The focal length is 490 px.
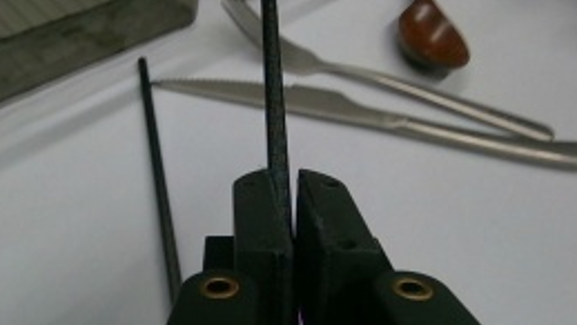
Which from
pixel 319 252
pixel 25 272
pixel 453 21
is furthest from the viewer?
pixel 453 21

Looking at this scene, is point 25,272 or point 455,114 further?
point 455,114

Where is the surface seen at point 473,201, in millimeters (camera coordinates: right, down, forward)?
(87, 19, 237)

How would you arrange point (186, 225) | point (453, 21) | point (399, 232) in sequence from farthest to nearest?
1. point (453, 21)
2. point (399, 232)
3. point (186, 225)

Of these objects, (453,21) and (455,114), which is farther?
(453,21)

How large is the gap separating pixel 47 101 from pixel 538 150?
24.5cm

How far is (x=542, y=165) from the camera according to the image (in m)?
0.26

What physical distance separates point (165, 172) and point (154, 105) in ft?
0.13

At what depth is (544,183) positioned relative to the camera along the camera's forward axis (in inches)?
10.06

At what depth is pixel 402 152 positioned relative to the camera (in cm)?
24.6

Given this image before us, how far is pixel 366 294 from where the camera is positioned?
76mm

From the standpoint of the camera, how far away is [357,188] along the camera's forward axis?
0.739 feet

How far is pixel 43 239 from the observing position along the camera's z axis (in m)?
0.17

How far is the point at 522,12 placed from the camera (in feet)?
1.18

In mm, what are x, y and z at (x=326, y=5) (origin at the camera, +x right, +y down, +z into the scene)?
(23, -99, 312)

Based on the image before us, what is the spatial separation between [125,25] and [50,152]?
74 mm

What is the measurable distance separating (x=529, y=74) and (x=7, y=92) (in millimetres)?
293

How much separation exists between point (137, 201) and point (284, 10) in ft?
0.53

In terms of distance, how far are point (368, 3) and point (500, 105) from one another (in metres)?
0.10

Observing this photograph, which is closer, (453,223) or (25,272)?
(25,272)

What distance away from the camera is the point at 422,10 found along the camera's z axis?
30.3 centimetres

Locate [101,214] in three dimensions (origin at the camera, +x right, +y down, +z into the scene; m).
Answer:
(-0.075, 0.021, 0.186)

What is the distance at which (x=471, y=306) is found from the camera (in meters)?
0.20
